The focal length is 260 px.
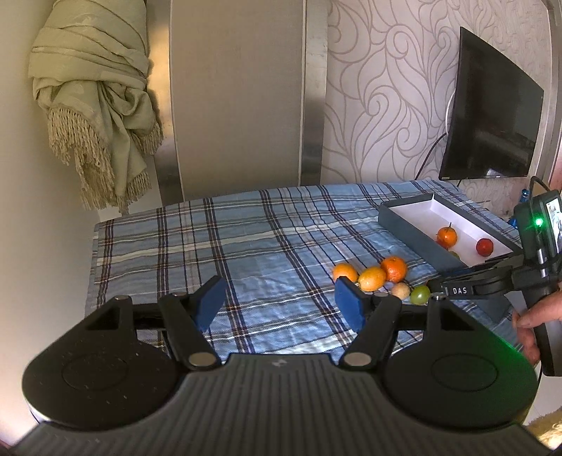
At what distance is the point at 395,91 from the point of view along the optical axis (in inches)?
25.38

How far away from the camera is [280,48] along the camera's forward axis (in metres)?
0.47

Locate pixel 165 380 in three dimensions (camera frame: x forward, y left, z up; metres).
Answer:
(0.048, 0.026, -0.037)

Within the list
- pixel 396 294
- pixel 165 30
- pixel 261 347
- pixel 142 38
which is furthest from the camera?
pixel 165 30

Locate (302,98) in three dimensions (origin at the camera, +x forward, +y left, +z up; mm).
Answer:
(543, -50, 273)

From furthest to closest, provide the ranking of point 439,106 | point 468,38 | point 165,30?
point 439,106 → point 468,38 → point 165,30

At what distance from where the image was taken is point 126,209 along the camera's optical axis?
0.44m

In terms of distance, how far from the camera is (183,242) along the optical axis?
1.333ft

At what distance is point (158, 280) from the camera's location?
0.33 m

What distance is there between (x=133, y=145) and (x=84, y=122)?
141 millimetres

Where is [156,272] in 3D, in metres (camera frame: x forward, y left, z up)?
(0.341, 0.178, -0.074)

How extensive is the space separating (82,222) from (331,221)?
459mm

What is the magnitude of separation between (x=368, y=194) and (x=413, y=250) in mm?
202

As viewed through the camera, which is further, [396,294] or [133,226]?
[133,226]

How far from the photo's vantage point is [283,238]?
42.7 cm

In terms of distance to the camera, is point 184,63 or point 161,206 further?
point 161,206

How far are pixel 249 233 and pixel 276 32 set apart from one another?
16.63 inches

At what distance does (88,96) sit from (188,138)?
256 millimetres

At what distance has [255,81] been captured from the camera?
19.71 inches

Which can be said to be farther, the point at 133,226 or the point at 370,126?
the point at 370,126

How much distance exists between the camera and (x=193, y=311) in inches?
3.95

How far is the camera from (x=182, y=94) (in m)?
0.47

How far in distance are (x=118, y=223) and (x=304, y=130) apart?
17.26 inches
